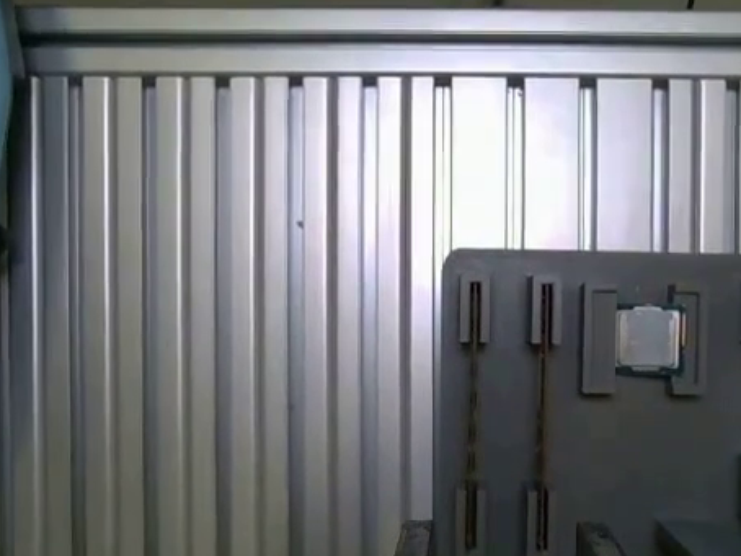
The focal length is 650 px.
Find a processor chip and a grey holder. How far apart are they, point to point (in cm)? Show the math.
Processor chip: at (650, 339), depth ≈ 33.2 cm
Grey holder: at (720, 538), depth ≈ 31.9 cm
Offset in the image plane ≈ 10.4 cm
Depth offset = 33.2 - 31.9 = 1.3 cm
Total distance = sqrt(offset in the image plane^2 + depth offset^2) = sqrt(10.4^2 + 1.3^2) = 10.5 cm
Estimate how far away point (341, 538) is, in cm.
35.0
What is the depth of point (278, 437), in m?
0.349
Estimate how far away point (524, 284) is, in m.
0.340
